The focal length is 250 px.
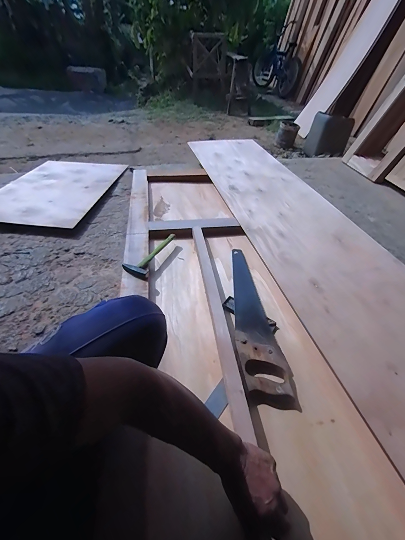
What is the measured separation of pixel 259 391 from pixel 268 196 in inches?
35.42

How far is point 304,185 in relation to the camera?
50.57 inches

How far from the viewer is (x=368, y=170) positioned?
162.4 centimetres

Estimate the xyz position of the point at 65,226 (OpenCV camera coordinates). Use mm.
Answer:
(-589, -187, 1093)

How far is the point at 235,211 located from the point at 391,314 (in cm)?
64.6

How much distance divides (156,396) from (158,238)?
70.0 cm

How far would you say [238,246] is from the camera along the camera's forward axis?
3.142ft

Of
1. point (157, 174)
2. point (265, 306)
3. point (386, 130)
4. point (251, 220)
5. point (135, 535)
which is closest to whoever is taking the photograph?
point (135, 535)

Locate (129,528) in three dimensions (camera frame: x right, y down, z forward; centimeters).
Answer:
(-11.2, 39.6, 39.0)

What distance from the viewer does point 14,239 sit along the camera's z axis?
1.05 metres

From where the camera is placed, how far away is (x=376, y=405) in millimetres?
527

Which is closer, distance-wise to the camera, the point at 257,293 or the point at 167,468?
the point at 167,468

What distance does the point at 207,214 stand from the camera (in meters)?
1.12

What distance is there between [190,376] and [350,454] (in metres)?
0.34

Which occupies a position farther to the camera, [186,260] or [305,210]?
[305,210]

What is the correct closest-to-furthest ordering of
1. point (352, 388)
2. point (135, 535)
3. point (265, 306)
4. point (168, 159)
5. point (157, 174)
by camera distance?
point (135, 535) → point (352, 388) → point (265, 306) → point (157, 174) → point (168, 159)

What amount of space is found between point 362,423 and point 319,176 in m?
1.50

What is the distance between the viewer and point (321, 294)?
0.77 meters

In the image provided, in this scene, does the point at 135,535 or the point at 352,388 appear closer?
the point at 135,535

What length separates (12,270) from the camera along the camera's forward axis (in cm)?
92.3

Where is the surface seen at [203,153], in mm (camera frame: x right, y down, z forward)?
(3, -724, 1577)

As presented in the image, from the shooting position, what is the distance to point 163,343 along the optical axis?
1.316ft

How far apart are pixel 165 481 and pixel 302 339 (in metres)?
0.44
